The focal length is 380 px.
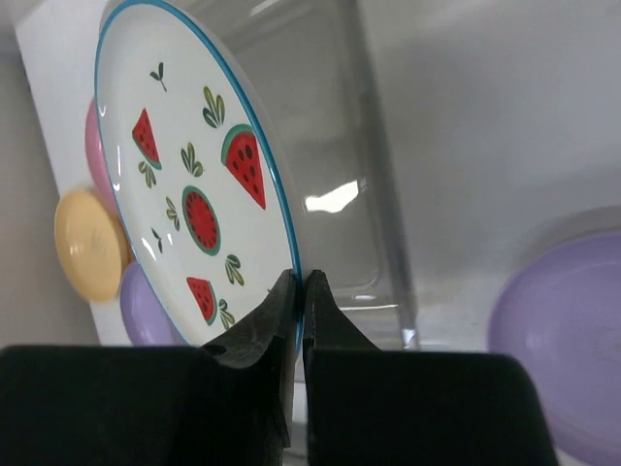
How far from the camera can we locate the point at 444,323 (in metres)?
0.373

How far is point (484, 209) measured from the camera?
0.335 m

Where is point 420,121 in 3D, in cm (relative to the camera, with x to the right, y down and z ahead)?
(9.3, -10.0, 34.9)

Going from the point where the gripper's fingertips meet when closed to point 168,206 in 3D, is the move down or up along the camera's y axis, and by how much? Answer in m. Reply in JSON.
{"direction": "up", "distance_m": 0.034}

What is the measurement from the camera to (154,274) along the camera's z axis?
258 millimetres

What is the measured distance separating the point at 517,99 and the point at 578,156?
65 millimetres

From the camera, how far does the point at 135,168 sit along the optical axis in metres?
0.242

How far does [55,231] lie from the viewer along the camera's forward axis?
68.6 cm

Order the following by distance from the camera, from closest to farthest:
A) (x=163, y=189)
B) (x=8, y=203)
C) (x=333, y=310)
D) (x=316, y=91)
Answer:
(x=333, y=310), (x=163, y=189), (x=316, y=91), (x=8, y=203)

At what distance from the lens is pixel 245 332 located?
0.280ft

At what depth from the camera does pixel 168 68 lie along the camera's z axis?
177mm

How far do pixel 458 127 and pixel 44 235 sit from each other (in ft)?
2.567

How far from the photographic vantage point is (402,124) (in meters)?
0.358

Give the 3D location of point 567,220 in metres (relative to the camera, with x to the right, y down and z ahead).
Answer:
(0.200, -0.008, 0.304)

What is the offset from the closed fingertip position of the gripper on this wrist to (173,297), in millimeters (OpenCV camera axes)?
(-91, 26, 103)

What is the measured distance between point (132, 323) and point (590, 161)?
653mm

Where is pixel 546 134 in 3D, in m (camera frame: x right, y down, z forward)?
(0.181, -0.076, 0.300)

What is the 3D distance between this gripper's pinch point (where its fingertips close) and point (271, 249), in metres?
0.024

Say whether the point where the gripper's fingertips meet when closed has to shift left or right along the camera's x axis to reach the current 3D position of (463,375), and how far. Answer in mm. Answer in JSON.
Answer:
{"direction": "right", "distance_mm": 18}

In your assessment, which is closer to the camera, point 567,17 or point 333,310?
point 333,310

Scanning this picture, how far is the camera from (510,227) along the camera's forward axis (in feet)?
1.071

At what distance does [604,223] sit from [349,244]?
0.223 metres

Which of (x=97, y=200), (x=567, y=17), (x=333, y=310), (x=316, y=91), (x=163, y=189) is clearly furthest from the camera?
(x=97, y=200)

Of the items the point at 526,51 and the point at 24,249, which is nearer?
the point at 526,51

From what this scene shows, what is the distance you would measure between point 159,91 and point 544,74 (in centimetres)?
28.1

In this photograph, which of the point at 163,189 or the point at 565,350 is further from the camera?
the point at 565,350

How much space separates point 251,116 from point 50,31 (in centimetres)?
71.3
